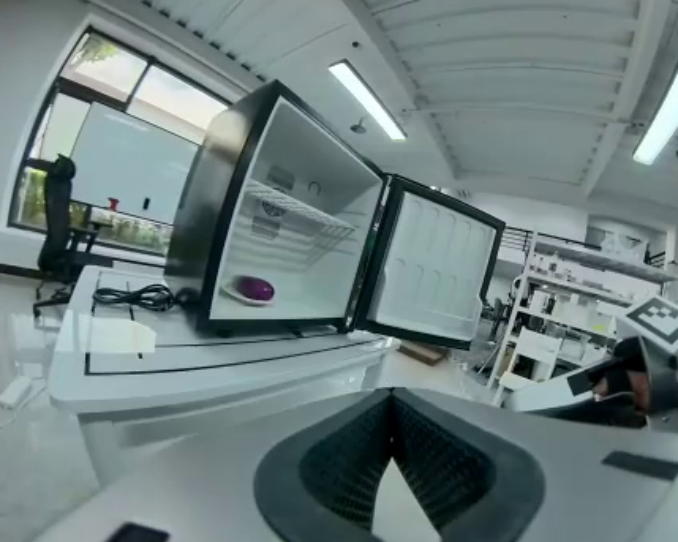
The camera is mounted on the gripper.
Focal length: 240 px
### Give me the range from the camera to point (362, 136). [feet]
about 10.8 feet

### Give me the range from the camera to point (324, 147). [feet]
about 1.8 feet

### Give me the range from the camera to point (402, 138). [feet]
about 8.1 feet

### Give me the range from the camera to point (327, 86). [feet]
about 8.1 feet

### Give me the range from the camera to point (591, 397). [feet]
about 0.3 feet

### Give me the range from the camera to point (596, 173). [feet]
about 5.2 feet

